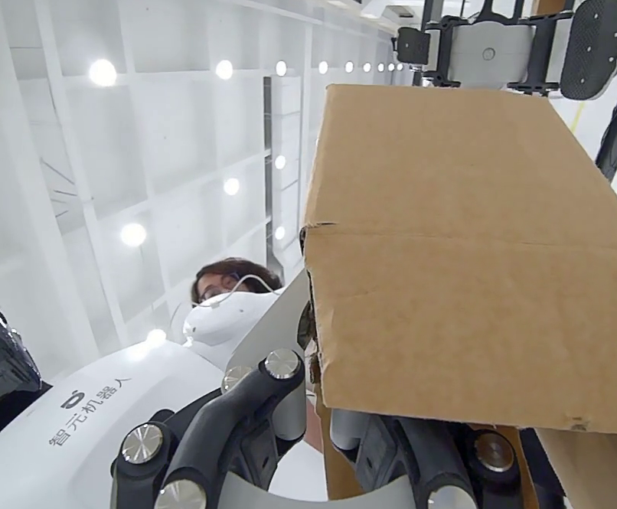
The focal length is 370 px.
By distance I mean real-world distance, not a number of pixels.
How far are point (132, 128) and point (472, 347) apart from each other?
173.80 inches

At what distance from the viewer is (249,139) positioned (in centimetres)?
533.6

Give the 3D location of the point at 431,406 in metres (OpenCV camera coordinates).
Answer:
(0.021, 0.028, 0.063)

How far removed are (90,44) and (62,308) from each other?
2428 mm

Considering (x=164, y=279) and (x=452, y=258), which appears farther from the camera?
(x=164, y=279)

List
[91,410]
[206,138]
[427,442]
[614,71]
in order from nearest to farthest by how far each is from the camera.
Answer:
[427,442]
[614,71]
[91,410]
[206,138]

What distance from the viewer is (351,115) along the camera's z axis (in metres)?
0.107

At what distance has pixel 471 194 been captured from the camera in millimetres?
83

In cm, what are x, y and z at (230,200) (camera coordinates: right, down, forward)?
(-121.1, -69.0, 526.2)

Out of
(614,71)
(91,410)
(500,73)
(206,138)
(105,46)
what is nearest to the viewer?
(614,71)

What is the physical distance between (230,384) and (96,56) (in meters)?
4.321

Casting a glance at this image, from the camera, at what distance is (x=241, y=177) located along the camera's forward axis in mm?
5342

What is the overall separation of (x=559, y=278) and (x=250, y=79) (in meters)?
5.638

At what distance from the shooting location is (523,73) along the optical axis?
0.839ft

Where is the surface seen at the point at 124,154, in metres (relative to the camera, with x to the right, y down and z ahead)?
(-1.937, -0.980, 3.830)

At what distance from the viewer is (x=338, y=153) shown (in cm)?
9.4

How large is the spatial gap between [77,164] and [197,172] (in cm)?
153.5

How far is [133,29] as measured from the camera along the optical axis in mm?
3674

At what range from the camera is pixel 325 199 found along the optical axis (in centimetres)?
8.3

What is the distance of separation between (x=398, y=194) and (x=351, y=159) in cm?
1.6

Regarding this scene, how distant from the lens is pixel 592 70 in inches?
8.05

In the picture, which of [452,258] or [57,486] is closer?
[452,258]

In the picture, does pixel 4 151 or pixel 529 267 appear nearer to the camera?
pixel 529 267
